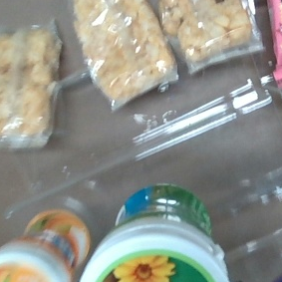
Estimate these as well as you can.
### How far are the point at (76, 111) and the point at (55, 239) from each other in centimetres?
15.8 cm

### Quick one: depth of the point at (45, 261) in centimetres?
23.1 cm

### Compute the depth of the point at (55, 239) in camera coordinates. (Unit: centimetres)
26.0 cm

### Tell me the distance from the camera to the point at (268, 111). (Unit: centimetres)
36.4 cm

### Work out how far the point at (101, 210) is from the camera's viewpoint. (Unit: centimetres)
39.9 cm

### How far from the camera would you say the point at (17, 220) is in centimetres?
41.1 cm

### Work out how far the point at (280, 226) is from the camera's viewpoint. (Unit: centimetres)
38.0 cm

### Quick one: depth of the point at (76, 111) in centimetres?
38.7 cm

